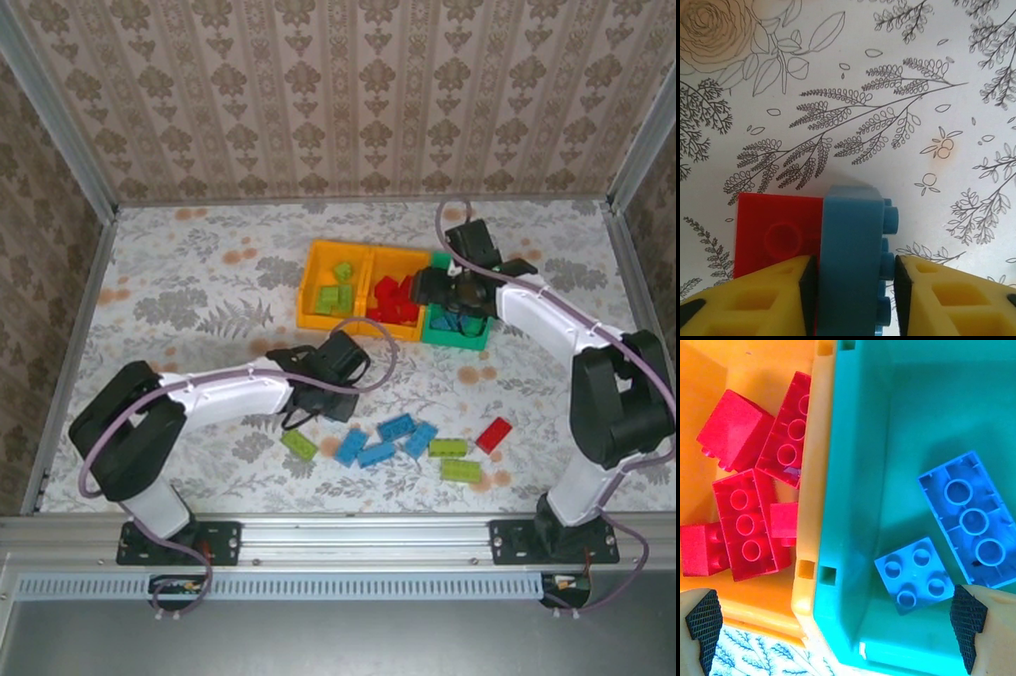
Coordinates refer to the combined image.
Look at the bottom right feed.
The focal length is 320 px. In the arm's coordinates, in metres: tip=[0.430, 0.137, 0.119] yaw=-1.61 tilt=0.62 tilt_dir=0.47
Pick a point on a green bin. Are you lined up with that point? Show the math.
Green bin: at (862, 382)
Going straight down, the gripper lands at: (883, 561)
Error right in the picture ≈ 0.003 m
Error up in the picture ≈ 0.076 m
Picture right, in the arm's axes = (cos(yaw), sin(yaw)) = (cos(-1.61), sin(-1.61)) = (-0.039, -0.999)
Picture up, in the arm's axes = (-sin(yaw), cos(yaw)) = (0.999, -0.039)
Move = error right * picture right + error up * picture up = 0.003 * (-0.039, -0.999) + 0.076 * (0.999, -0.039) = (0.076, -0.006) m
Target = tip + move = (0.430, 0.137) + (0.076, -0.006) = (0.506, 0.131) m
Distance to move = sqrt(0.076^2 + (-0.006)^2) = 0.076 m
Lined up (within 0.02 m)? 0.076 >= 0.02, so no
